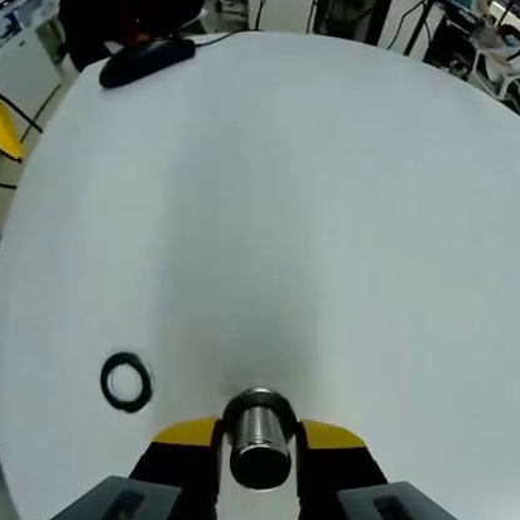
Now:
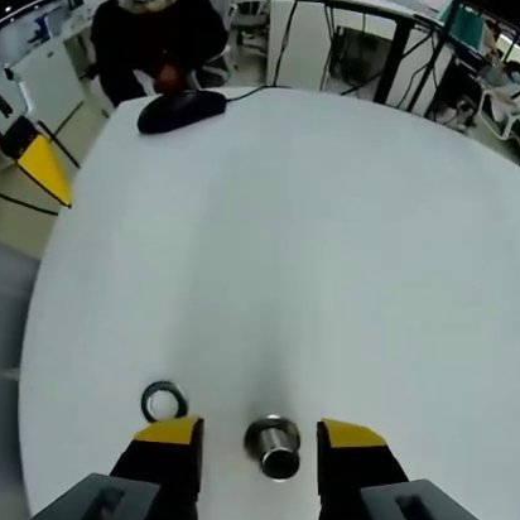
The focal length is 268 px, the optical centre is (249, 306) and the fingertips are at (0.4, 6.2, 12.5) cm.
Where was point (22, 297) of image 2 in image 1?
out of view
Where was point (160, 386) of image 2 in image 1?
[121, 360]
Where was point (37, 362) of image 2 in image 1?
[2, 348]
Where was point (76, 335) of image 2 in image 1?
[36, 311]
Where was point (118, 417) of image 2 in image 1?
[87, 398]
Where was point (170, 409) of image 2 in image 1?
[133, 387]
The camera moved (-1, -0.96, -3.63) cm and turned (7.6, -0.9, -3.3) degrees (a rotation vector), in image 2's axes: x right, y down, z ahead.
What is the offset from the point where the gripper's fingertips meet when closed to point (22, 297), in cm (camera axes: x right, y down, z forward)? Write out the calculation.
In image 1: out of view, so can't triangulate
Depth by eye ≈ 19.6 cm
Right of the camera ≈ -22.7 cm
Down from the camera ≈ -0.9 cm
From the fingertips = (right, down, depth) - fingertips = (-22.7, -0.9, 19.6) - (0.4, 6.2, 12.5) = (-23.1, -7.1, 7.1) cm
Would closing now pinch that exact spot? no
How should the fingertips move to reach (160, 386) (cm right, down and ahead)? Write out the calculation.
In image 1: (121, 360)
Lens distortion: too large to triangulate
Depth by eye ≈ 17.3 cm
Right of the camera ≈ -6.1 cm
Down from the camera ≈ 5.6 cm
From the fingertips = (right, down, depth) - fingertips = (-6.1, 5.6, 17.3) - (0.4, 6.2, 12.5) = (-6.5, -0.6, 4.8) cm
Would closing now pinch that exact spot? no
